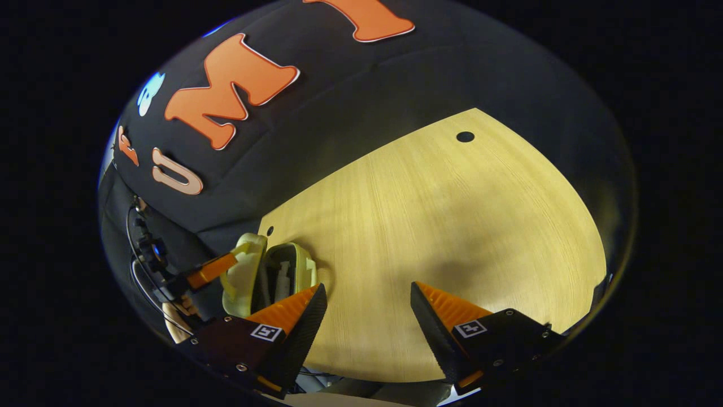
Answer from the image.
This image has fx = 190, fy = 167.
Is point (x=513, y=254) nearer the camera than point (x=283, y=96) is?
Yep
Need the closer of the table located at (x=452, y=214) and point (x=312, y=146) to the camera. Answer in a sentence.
Pretty sure it's the table located at (x=452, y=214).
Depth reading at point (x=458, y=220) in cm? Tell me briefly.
About 32.8 centimeters.
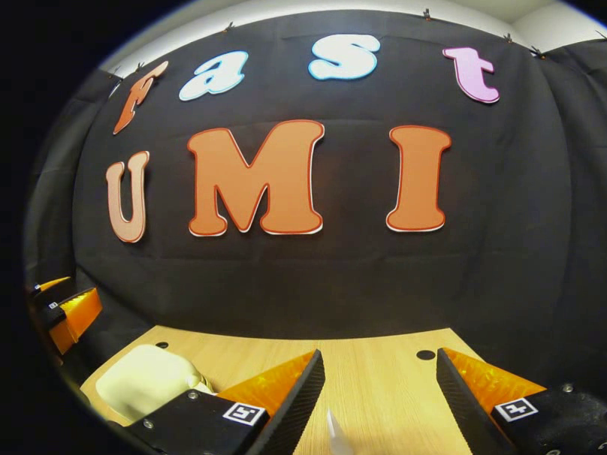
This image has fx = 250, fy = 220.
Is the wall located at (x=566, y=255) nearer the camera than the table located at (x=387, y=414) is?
Nope
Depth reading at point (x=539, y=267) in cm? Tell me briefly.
About 42.9 centimeters.
